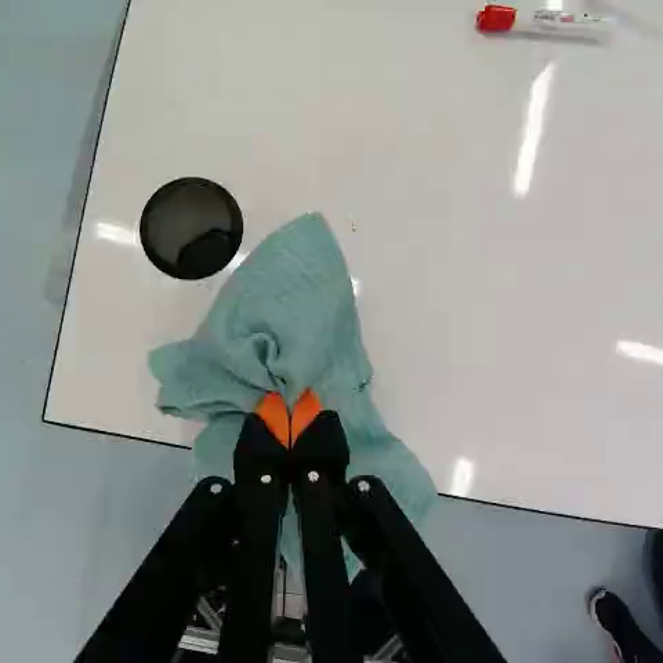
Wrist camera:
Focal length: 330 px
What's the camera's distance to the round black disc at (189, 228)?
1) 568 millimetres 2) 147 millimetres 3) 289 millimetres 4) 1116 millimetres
3
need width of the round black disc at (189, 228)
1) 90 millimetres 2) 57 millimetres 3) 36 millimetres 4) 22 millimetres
1
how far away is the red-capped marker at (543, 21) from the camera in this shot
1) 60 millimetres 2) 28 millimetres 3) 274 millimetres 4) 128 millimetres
3
